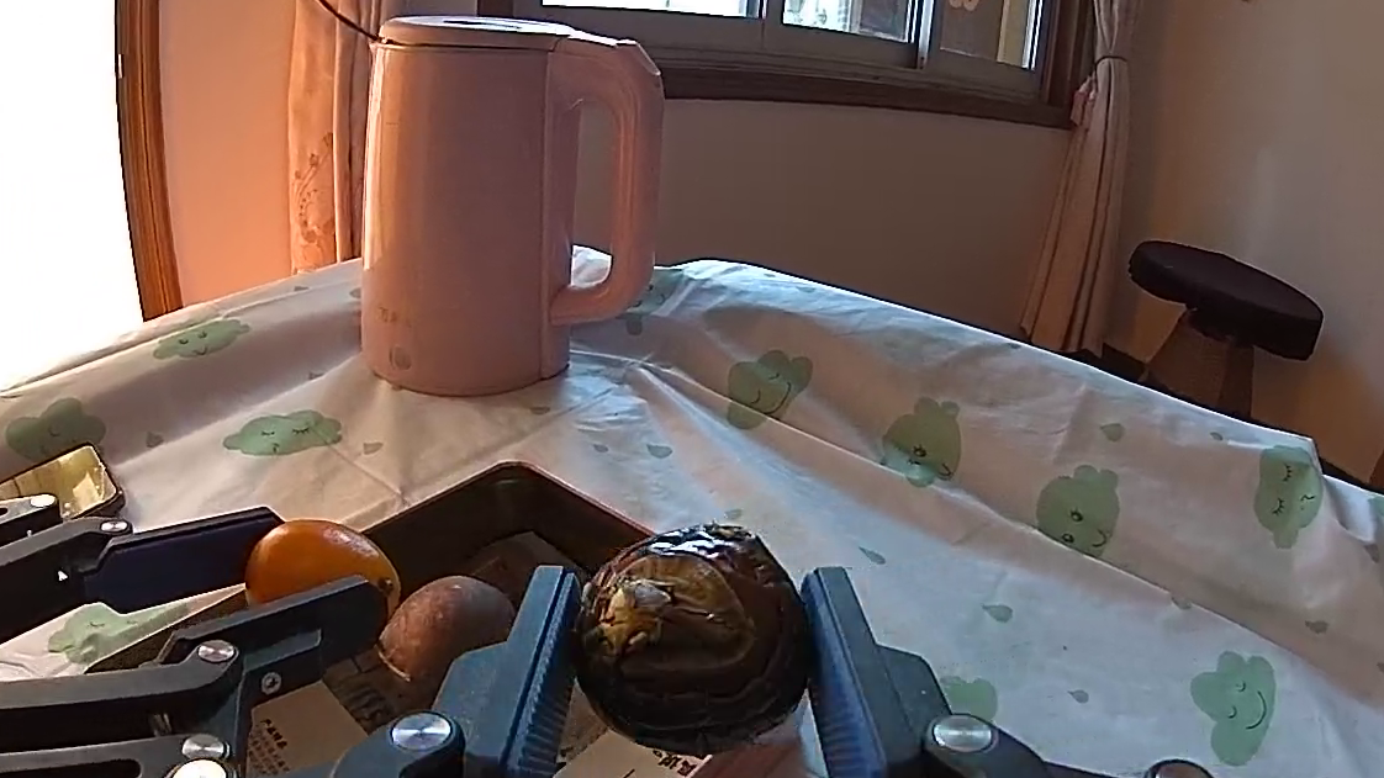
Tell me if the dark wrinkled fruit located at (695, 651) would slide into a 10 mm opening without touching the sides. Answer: no
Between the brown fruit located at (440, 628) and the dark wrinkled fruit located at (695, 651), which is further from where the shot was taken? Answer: brown fruit
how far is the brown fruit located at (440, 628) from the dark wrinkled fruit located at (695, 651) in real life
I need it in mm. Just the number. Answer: 146
